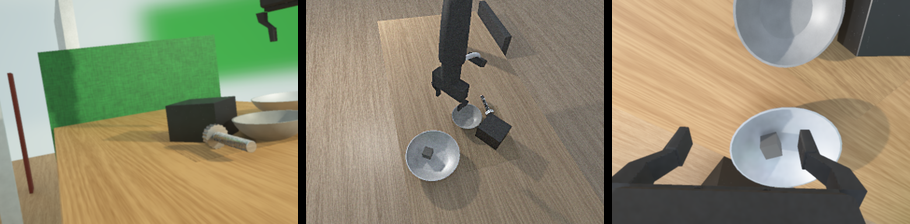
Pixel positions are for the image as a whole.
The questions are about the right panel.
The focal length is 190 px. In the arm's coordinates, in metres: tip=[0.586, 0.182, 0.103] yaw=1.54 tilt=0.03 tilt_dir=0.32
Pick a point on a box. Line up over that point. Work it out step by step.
Box: pixel (876, 28)
Spot straight below the gripper: (754, 65)
Error right in the picture ~ 0.125 m
Error up in the picture ~ 0.067 m
Picture right, in the arm's axes = (cos(yaw), sin(yaw)) = (cos(1.54), sin(1.54)) = (0.031, 1.000)
Picture up, in the arm's axes = (-sin(yaw), cos(yaw)) = (-1.000, 0.031)
Move = error right * picture right + error up * picture up = 0.125 * (0.031, 1.000) + 0.067 * (-1.000, 0.031) = (-0.063, 0.127) m
New position = tip + move = (0.586, 0.182) + (-0.063, 0.127) = (0.523, 0.309) m
Length of the move = sqrt((-0.063)**2 + 0.127**2) = 0.142 m
Lined up to begin with (within 0.02 m)? 0.142 >= 0.02, so no
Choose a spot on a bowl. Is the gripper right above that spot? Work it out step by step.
Bowl: pixel (787, 28)
Spot straight below the gripper: (754, 65)
Error right in the picture ~ 0.044 m
Error up in the picture ~ 0.053 m
Picture right, in the arm's axes = (cos(yaw), sin(yaw)) = (cos(1.54), sin(1.54)) = (0.031, 1.000)
Picture up, in the arm's axes = (-sin(yaw), cos(yaw)) = (-1.000, 0.031)
Move = error right * picture right + error up * picture up = 0.044 * (0.031, 1.000) + 0.053 * (-1.000, 0.031) = (-0.052, 0.046) m
New position = tip + move = (0.586, 0.182) + (-0.052, 0.046) = (0.534, 0.228) m
Length of the move = sqrt((-0.052)**2 + 0.046**2) = 0.069 m
Lined up (within 0.02 m)? 0.069 >= 0.02, so no
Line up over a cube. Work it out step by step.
Cube: pixel (771, 145)
Spot straight below the gripper: (754, 65)
Error right in the picture ~ 0.029 m
Error up in the picture ~ -0.128 m
Picture right, in the arm's axes = (cos(yaw), sin(yaw)) = (cos(1.54), sin(1.54)) = (0.031, 1.000)
Picture up, in the arm's axes = (-sin(yaw), cos(yaw)) = (-1.000, 0.031)
Move = error right * picture right + error up * picture up = 0.029 * (0.031, 1.000) + (-0.128) * (-1.000, 0.031) = (0.129, 0.025) m
New position = tip + move = (0.586, 0.182) + (0.129, 0.025) = (0.715, 0.207) m
Length of the move = sqrt(0.129**2 + 0.025**2) = 0.131 m
Lined up to begin with (within 0.02 m)? 0.131 >= 0.02, so no
